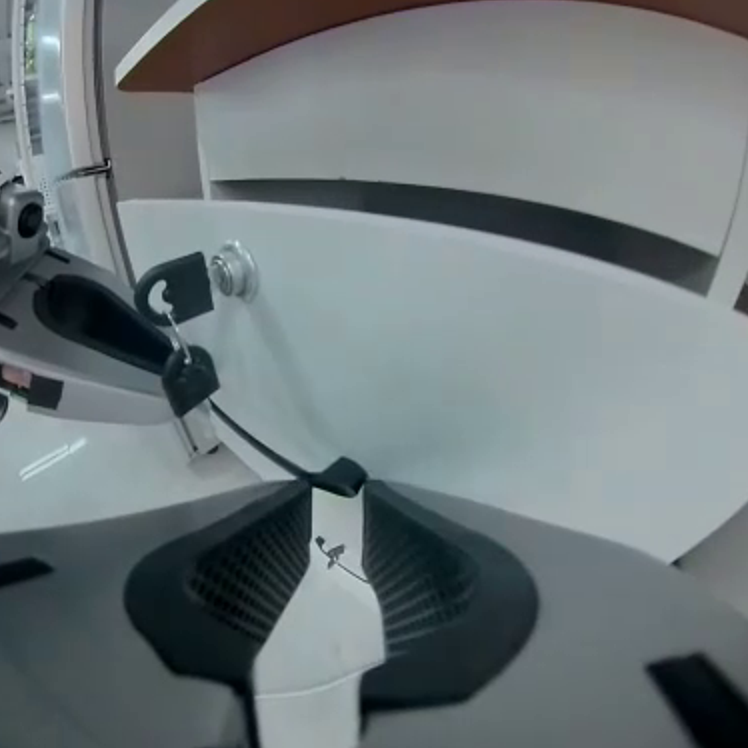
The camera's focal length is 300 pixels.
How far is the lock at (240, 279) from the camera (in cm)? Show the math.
Physical size: about 1.9 cm
Edges: (215, 254), (255, 294)
Size in the image = sqrt((255 - 215)^2 + (294 - 254)^2) = 57 px
Distance from the camera = focal length * physical size / size in the image = 300 * 1.9 / 57 = 10.0 cm
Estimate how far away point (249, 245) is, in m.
0.091
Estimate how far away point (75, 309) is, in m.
0.131
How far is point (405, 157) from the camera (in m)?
0.122
